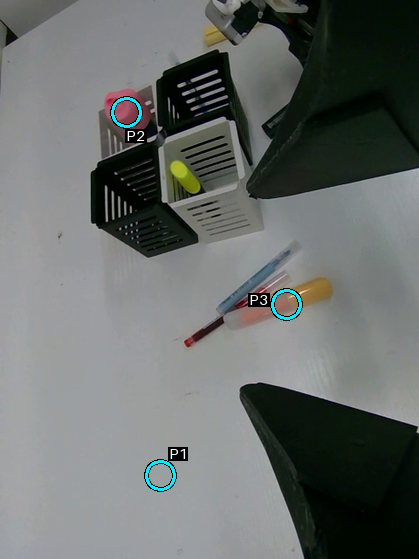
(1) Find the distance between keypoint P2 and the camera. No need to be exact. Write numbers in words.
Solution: Three hundred sixty-seven millimetres
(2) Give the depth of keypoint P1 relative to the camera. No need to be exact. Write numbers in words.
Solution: Three hundred seventy-two millimetres
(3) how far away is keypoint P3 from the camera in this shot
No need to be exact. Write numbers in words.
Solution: Three hundred sixty-three millimetres
